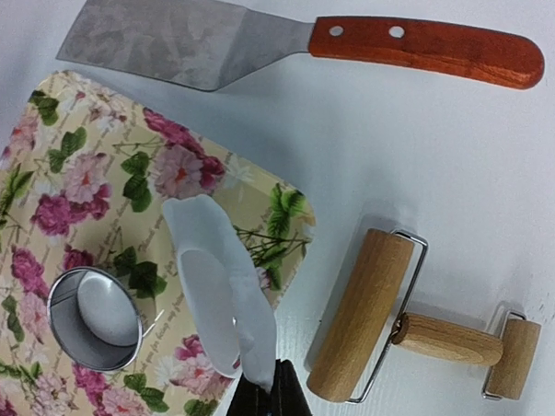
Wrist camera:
- Does the spot at pixel (65,295) or the spot at pixel (261,85) sit farther from the camera?
- the spot at pixel (261,85)
- How much distance lies between the spot at pixel (320,64) and the spot at pixel (421,147), point to point?
- roughly 8.7 centimetres
- What's the range from the camera to the spot at pixel (172,364)?
- roughly 17.9 centimetres
- Guess how far the spot at pixel (304,124) is from the lens.
- roughly 19.2 centimetres
- Could you estimate how far the spot at pixel (421,147) is from the camera?
- roughly 19.7 centimetres
- Quick one: depth of the spot at pixel (320,64)?
- roughly 19.4 centimetres
- How far is the spot at pixel (65,295) located from the spot at pixel (138,25)?
- roughly 18.8 centimetres
- Tell me the distance from the camera to the spot at pixel (138,25).
- roughly 18.7 centimetres
